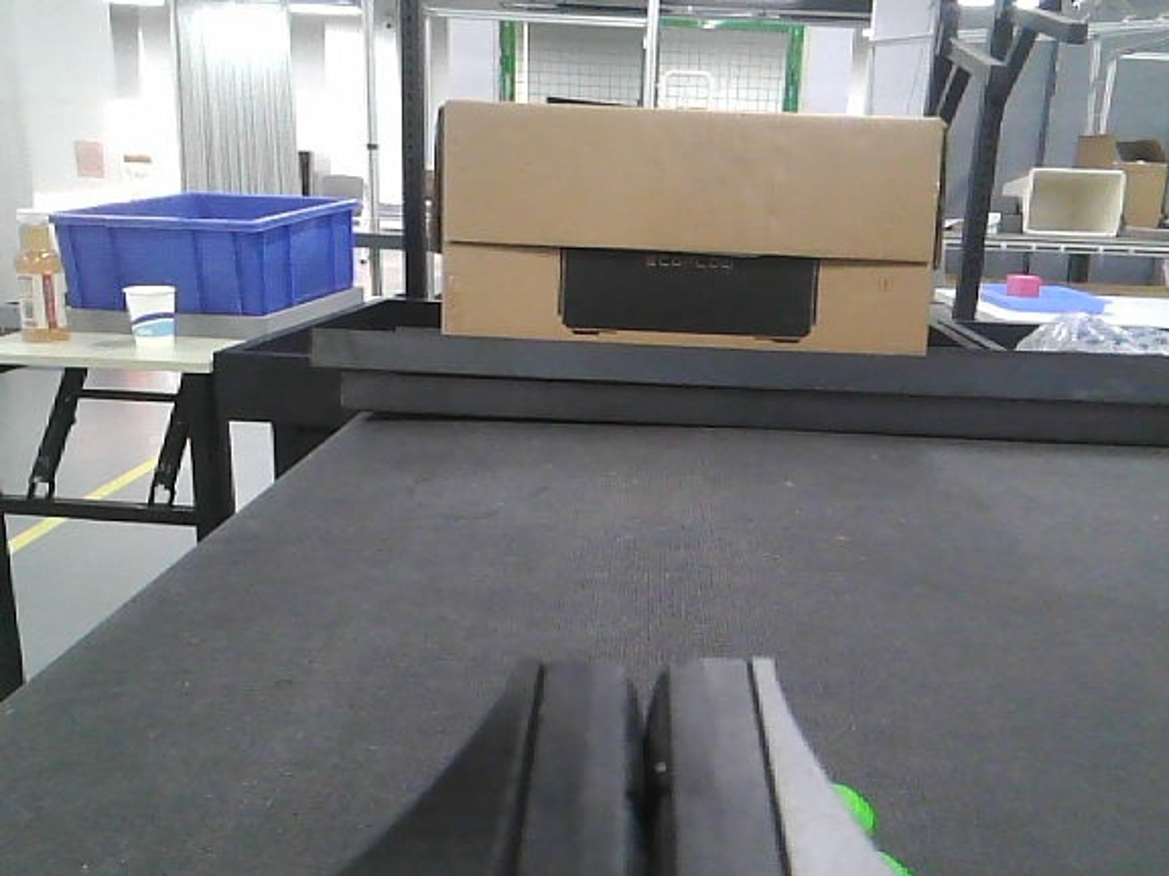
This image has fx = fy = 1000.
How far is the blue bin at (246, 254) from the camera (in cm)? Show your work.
Actual size ~ 47.0 cm
Edge pixels: (58, 249), (353, 258)
Size in pixels = sqrt((353 - 58)**2 + (258 - 249)**2) = 295 px
Depth = focal length * actual size / size in pixels = 1000 * 47.0 / 295 = 159.3 cm
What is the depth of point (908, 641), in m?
0.54
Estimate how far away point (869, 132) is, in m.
0.91
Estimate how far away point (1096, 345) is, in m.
1.61
